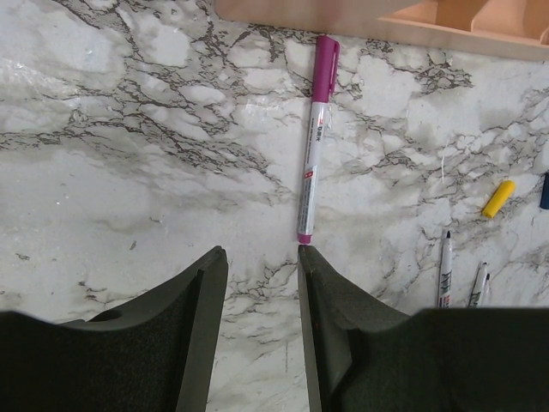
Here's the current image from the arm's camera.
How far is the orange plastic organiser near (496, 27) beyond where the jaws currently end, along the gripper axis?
Looks like 7.3 inches.
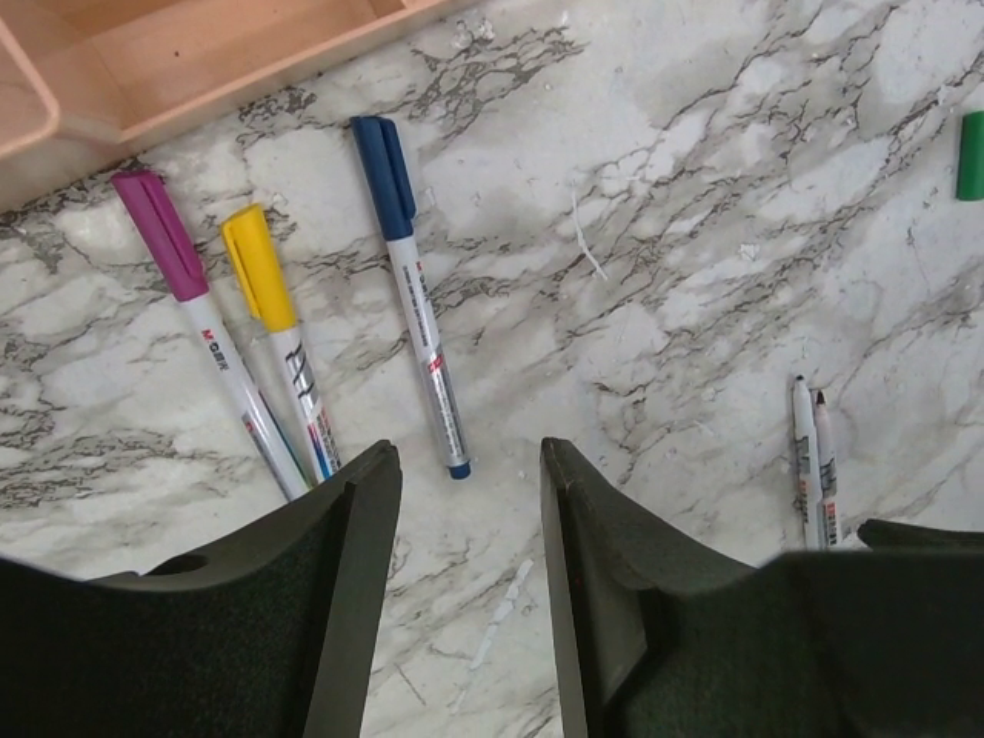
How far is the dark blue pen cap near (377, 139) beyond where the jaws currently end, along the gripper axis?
Looks like 4.1 inches.
